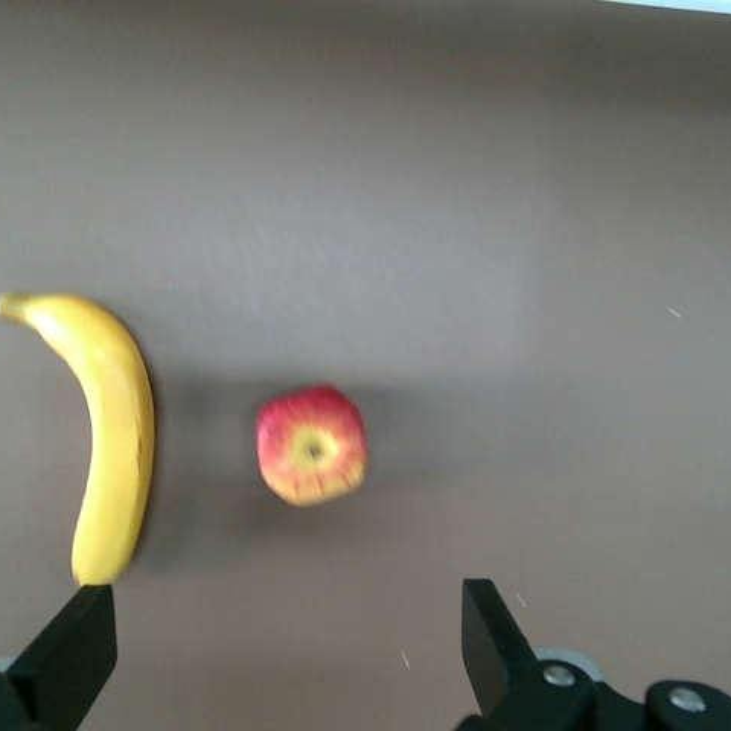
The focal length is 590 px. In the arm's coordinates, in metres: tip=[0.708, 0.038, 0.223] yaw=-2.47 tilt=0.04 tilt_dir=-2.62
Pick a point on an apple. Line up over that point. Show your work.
Apple: pixel (312, 457)
Going straight down, the gripper lands at: (298, 452)
Error right in the picture: about 0.008 m
Error up in the picture: about -0.003 m
Picture right, in the arm's axes = (cos(yaw), sin(yaw)) = (cos(-2.47), sin(-2.47)) = (-0.783, -0.622)
Picture up, in the arm's axes = (-sin(yaw), cos(yaw)) = (0.622, -0.783)
Move = error right * picture right + error up * picture up = 0.008 * (-0.783, -0.622) + (-0.003) * (0.622, -0.783) = (-0.008, -0.003) m
New position = tip + move = (0.708, 0.038) + (-0.008, -0.003) = (0.700, 0.035) m
Length of the move = sqrt((-0.008)^2 + (-0.003)^2) = 0.009 m
Lined up before moving (within 0.02 m)? 0.009 < 0.02, so yes
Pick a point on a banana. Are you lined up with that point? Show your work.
Banana: pixel (75, 326)
Going straight down, the gripper lands at: (298, 452)
Error right in the picture: about -0.133 m
Error up in the picture: about 0.074 m
Picture right, in the arm's axes = (cos(yaw), sin(yaw)) = (cos(-2.47), sin(-2.47)) = (-0.783, -0.622)
Picture up, in the arm's axes = (-sin(yaw), cos(yaw)) = (0.622, -0.783)
Move = error right * picture right + error up * picture up = -0.133 * (-0.783, -0.622) + 0.074 * (0.622, -0.783) = (0.150, 0.025) m
New position = tip + move = (0.708, 0.038) + (0.150, 0.025) = (0.858, 0.063) m
Length of the move = sqrt(0.150^2 + 0.025^2) = 0.152 m
Lined up (within 0.02 m)? 0.152 >= 0.02, so no
